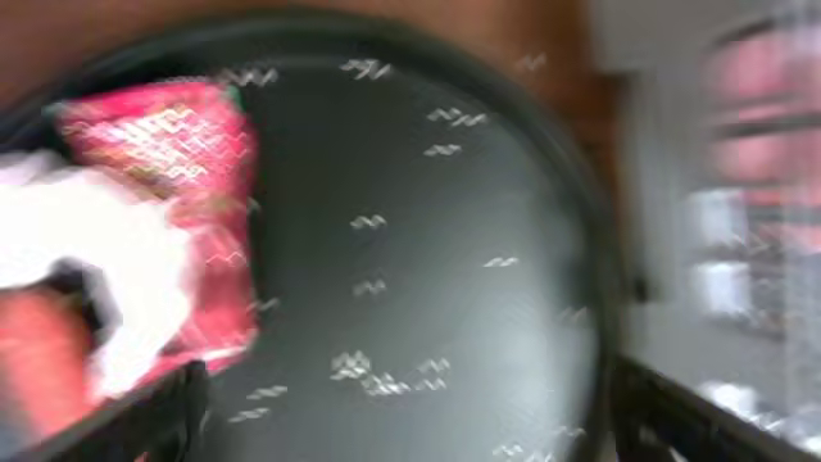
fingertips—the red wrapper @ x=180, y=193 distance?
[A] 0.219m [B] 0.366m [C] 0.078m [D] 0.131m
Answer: D
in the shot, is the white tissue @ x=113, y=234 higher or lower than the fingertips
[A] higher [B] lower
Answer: A
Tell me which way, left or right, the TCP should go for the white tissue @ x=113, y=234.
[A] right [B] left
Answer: B
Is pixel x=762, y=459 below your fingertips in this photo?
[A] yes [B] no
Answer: A
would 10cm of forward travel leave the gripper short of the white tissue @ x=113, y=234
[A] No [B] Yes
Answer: A
